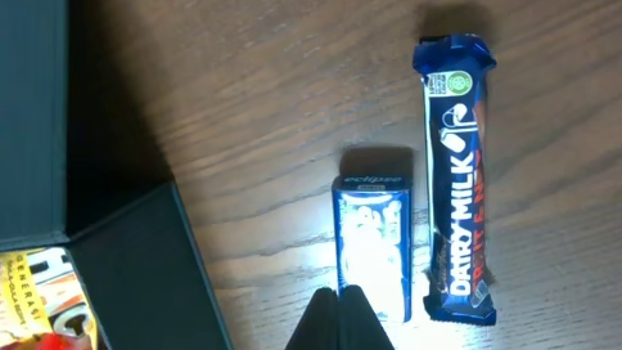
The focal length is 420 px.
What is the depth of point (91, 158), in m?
0.252
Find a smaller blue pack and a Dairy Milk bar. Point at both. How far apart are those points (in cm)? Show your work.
Smaller blue pack: at (374, 238), depth ≈ 20.7 cm
Dairy Milk bar: at (455, 180), depth ≈ 18.4 cm
Offset in the image plane ≈ 4.5 cm
Depth offset = 20.7 - 18.4 = 2.3 cm
Total distance = √(offset in the image plane² + depth offset²) = √(4.5² + 2.3²) = 5.1 cm
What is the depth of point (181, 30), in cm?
21.7
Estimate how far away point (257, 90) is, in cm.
21.9
